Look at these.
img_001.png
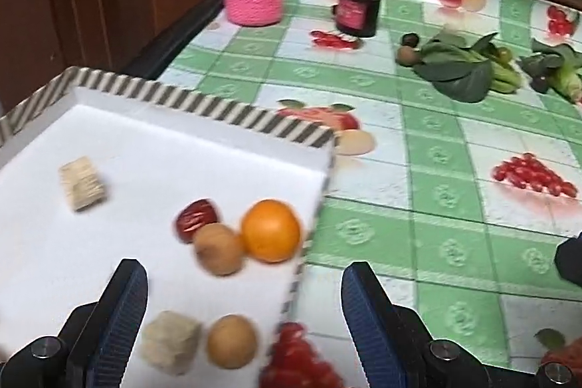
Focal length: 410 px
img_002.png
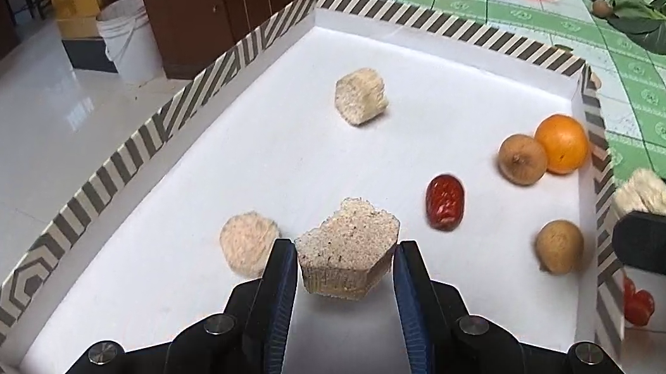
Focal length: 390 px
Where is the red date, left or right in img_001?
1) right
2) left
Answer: 2
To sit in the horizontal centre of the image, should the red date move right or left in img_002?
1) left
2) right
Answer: 1
